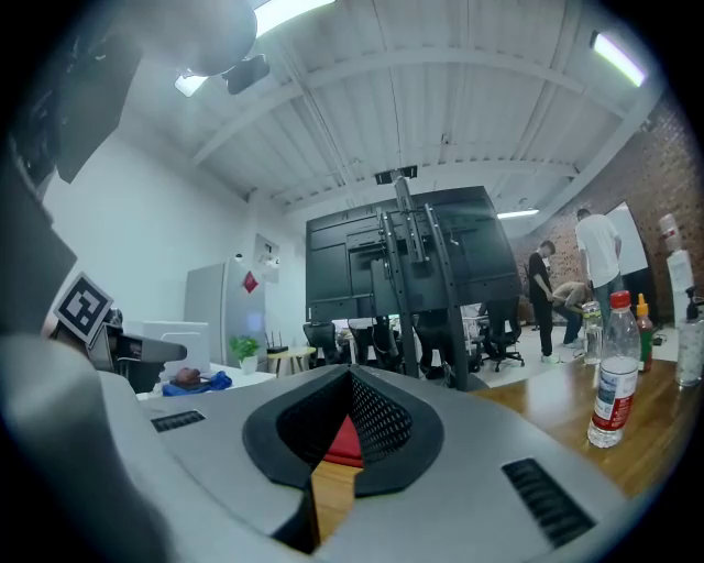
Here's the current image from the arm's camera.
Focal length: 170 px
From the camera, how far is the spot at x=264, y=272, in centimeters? 204.2 centimeters
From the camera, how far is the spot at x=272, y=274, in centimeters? 217.7 centimeters
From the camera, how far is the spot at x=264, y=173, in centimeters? 188.8 centimeters
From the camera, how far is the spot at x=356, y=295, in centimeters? 87.9 centimeters
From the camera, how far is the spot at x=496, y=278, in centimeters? 67.5 centimeters
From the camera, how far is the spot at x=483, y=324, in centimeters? 211.0 centimeters
